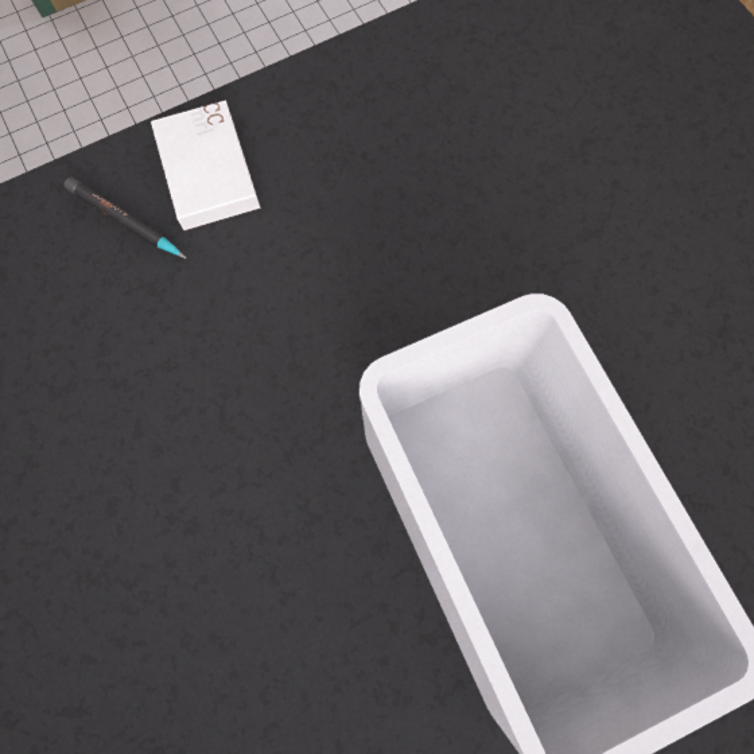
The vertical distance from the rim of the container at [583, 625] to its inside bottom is 7.8 cm.
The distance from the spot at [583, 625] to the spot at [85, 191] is 34.8 cm.
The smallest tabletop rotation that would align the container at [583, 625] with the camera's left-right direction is 66 degrees.
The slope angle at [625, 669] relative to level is 89 degrees.
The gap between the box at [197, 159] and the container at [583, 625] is 13.8 cm.
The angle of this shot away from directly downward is 17 degrees.
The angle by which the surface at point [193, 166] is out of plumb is 90 degrees.
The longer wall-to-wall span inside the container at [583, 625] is 14.9 cm.
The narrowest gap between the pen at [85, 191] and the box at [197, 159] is 1.1 cm.
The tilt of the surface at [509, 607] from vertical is 90 degrees.
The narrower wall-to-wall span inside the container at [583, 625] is 7.8 cm.
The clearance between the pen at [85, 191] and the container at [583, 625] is 13.7 cm.
